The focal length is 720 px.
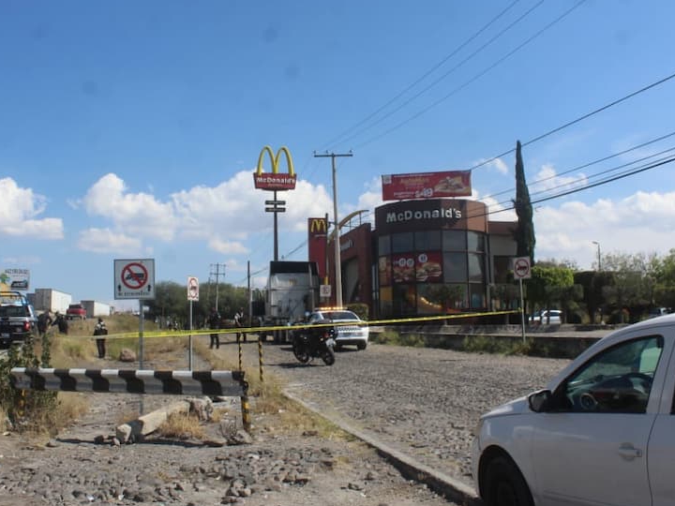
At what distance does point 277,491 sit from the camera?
6590mm

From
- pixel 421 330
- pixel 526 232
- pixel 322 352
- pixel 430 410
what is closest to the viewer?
pixel 430 410

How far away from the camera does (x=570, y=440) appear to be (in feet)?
14.8

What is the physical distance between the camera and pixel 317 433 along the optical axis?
9.33 metres

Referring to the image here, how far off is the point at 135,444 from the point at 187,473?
1907mm

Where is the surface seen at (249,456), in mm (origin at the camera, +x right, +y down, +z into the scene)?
(-972, 2256, 7946)

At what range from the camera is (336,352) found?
2640cm

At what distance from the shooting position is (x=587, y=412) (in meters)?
4.50

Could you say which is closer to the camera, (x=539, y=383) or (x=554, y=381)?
(x=554, y=381)

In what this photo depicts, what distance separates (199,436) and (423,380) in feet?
24.3

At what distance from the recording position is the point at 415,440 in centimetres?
883

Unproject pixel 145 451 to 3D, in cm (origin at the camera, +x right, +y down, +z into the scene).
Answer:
(-227, 235, 843)

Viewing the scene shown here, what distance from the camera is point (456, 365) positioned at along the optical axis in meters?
19.2

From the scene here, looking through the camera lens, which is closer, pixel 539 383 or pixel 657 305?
pixel 539 383

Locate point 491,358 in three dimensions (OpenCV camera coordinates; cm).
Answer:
(449, 308, 2141)

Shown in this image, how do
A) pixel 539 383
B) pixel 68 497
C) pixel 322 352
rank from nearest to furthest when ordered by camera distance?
pixel 68 497 → pixel 539 383 → pixel 322 352

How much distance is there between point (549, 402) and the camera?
15.6 feet

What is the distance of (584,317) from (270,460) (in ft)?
160

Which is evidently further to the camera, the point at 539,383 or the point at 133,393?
the point at 539,383

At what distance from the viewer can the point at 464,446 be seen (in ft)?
27.5

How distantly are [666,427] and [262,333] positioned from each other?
114ft

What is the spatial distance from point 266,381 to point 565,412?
10.8m

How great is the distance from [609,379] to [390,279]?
4569 centimetres
